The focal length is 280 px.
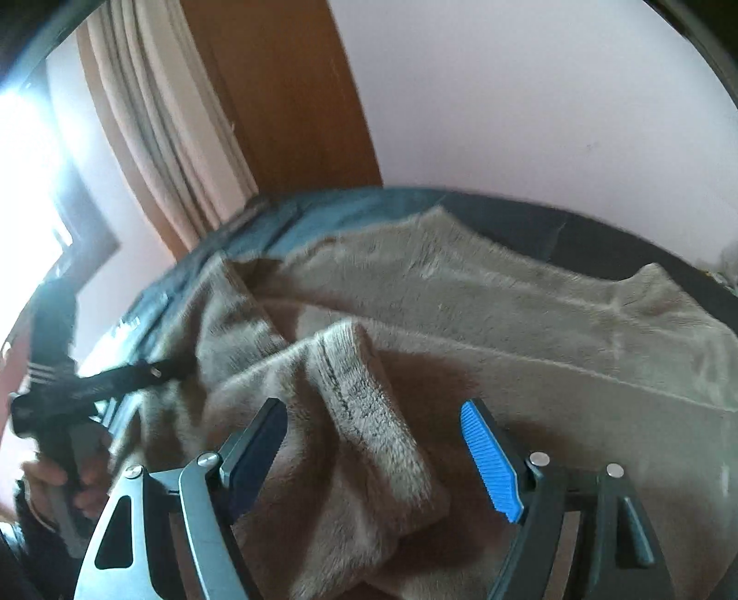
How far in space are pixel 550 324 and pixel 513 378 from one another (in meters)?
0.054

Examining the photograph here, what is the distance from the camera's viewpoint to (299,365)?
14.5cm

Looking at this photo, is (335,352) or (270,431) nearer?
(270,431)

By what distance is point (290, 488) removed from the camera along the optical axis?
0.371 feet

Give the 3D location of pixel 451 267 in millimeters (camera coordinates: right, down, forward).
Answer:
(62, -41, 221)

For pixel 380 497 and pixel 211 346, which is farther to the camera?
pixel 211 346

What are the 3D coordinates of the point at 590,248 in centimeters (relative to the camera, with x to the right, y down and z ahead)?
(21.3, -7.0, 21.3)

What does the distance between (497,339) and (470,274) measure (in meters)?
0.064

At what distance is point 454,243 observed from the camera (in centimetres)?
23.4

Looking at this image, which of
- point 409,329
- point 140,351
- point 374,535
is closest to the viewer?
point 374,535

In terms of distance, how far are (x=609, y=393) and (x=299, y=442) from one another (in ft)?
0.571

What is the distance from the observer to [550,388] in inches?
5.31

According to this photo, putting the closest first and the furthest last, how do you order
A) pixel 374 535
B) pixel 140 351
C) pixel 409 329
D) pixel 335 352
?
pixel 374 535 < pixel 335 352 < pixel 409 329 < pixel 140 351

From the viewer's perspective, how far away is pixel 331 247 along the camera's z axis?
0.867ft

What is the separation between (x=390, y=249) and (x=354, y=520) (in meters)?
0.213

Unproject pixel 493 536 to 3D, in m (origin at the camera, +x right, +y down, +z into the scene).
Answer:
(0.054, 0.098, 0.092)

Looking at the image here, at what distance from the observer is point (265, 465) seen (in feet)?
0.277

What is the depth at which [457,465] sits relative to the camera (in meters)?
0.120

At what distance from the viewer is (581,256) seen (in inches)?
8.25

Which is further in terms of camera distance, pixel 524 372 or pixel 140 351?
pixel 140 351

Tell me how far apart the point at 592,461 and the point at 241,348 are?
22.7 centimetres

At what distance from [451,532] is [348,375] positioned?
91 mm

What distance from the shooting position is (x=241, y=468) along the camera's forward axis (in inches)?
2.67
